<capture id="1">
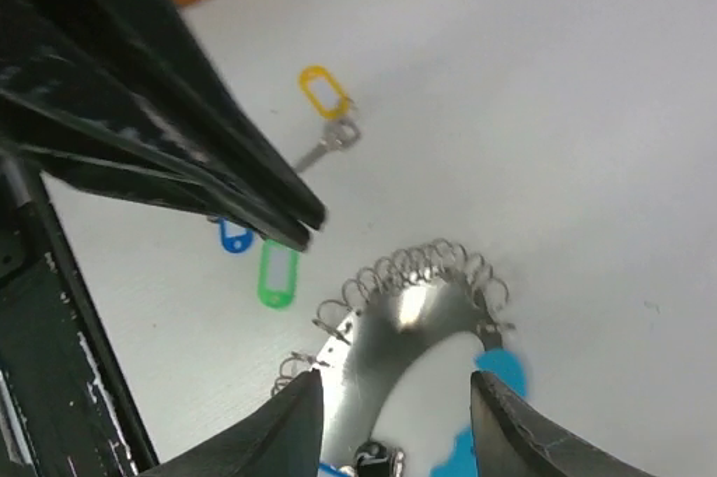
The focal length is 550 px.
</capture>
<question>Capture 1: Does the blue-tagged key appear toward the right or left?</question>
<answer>Left.</answer>
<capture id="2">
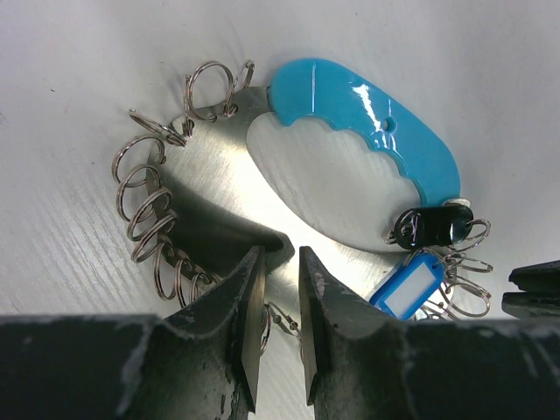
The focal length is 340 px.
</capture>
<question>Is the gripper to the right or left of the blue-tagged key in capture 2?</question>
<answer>Left.</answer>
